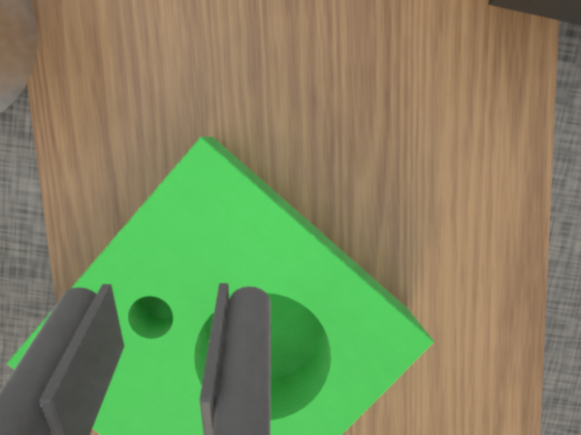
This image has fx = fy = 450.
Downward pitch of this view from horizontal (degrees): 80
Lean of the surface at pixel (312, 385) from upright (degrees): 0
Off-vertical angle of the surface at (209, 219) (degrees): 90
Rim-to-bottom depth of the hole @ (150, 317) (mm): 20
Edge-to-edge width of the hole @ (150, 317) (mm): 17
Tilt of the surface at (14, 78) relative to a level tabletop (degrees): 86
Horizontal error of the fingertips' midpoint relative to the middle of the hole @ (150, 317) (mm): 28
